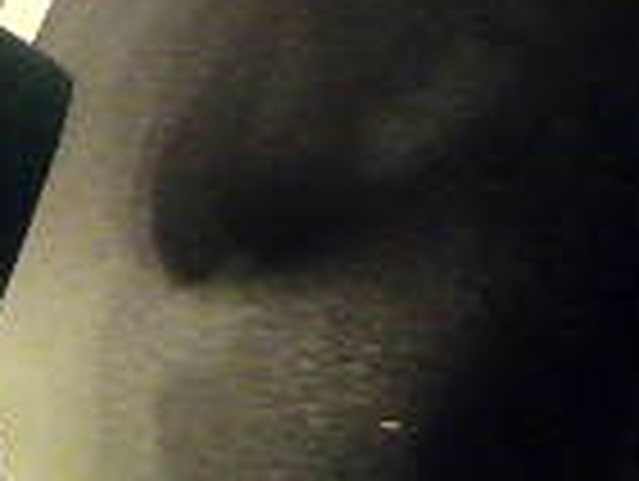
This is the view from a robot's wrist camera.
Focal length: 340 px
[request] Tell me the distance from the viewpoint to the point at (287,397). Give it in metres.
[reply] about 0.061 m
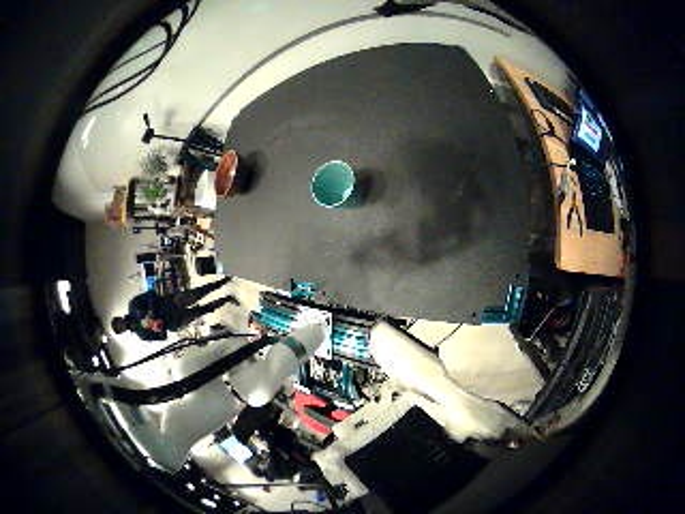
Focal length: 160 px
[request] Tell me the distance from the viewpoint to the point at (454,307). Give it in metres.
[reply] about 0.291 m
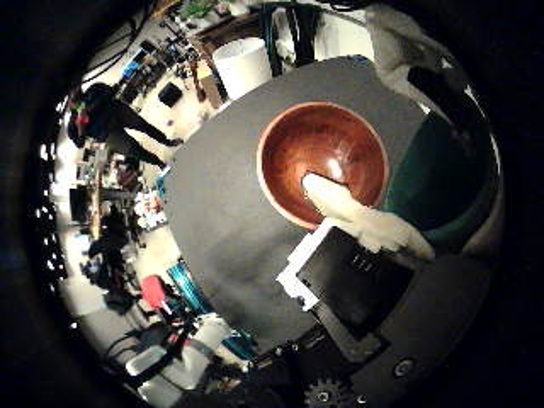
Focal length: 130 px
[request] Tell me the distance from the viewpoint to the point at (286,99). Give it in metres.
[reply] about 0.275 m
